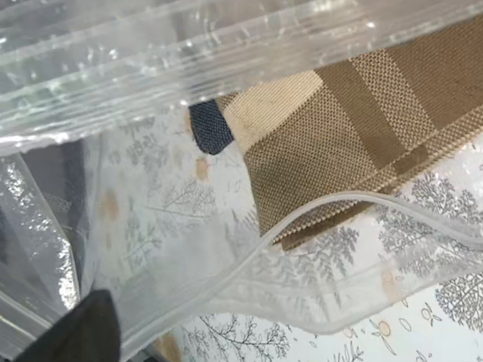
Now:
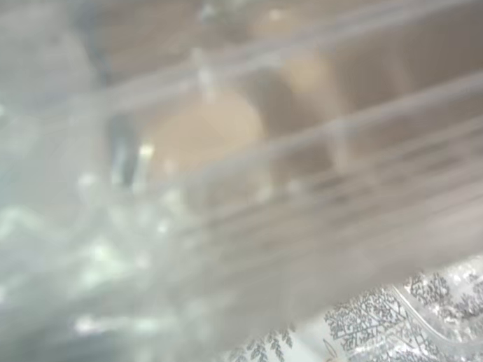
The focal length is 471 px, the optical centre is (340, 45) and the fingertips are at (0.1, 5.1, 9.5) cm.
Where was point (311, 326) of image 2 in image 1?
[368, 246]
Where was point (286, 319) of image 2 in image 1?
[348, 244]
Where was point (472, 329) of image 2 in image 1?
out of view
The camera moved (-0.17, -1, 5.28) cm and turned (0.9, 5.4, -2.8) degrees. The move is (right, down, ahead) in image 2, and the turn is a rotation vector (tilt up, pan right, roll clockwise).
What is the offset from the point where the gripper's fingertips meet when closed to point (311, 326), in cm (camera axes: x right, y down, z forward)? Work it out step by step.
In image 1: (368, 246)
Lens distortion: small
With the camera's turn undone = (368, 246) rotated by (-0.9, -5.4, 2.8) degrees = (314, 255)
Shift in y = 255 - 326 = -71 px
Pixels from centre = 255 - 45 = 210 px
Depth = (focal length × move down - pixels from centre × move ahead) / shift = (471 × (-1) - 210 × 5.28) / (-71) = (-471 - 1108.8) / (-71) = -1579.8 / (-71) = 22.3 cm
Right of the camera ≈ -1.4 cm
Down from the camera ≈ 12.4 cm
From the fingertips = (right, down, depth) - fingertips = (-1.4, 12.4, 22.3) - (0.1, 5.1, 9.5) = (-1.5, 7.3, 12.8) cm
Is that point where the fingertips would close? no
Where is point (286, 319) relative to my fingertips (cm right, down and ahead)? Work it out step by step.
In image 1: (348, 244)
Lens distortion: small
With the camera's turn undone = (348, 244) rotated by (-0.9, -5.4, 2.8) degrees = (293, 253)
Shift in y = 253 - 319 = -66 px
Pixels from centre = 253 - 45 = 208 px
Depth = (focal length × move down - pixels from centre × move ahead) / shift = (471 × (-1) - 208 × 5.28) / (-66) = (-471 - 1098.24) / (-66) = -1569.24 / (-66) = 23.8 cm
Right of the camera ≈ -2.8 cm
Down from the camera ≈ 12.9 cm
From the fingertips = (right, down, depth) - fingertips = (-2.8, 12.9, 23.8) - (0.1, 5.1, 9.5) = (-2.9, 7.8, 14.3) cm
Is that point where the fingertips would close? no
